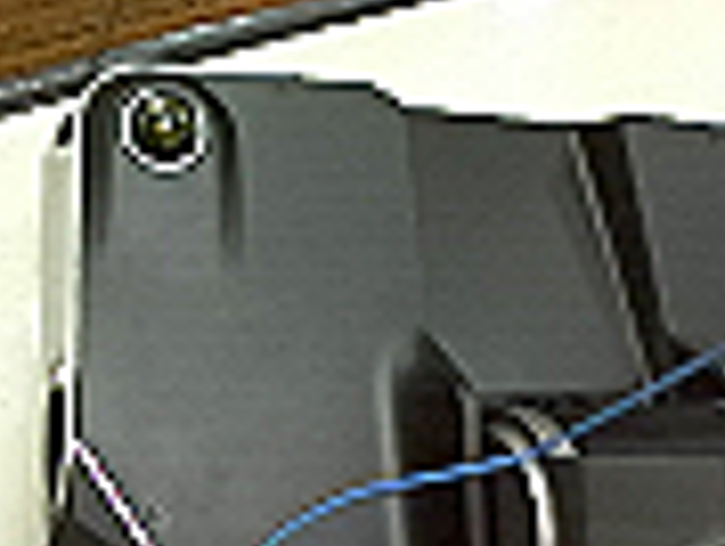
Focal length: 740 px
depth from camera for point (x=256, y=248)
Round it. About 19 in from the camera.
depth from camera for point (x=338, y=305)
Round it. About 19 in from the camera.
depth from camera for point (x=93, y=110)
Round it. About 18 in from the camera.
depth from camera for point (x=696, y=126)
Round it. About 25 in from the camera.
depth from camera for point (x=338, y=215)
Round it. About 20 in from the camera.
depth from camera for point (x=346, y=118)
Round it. About 20 in from the camera.
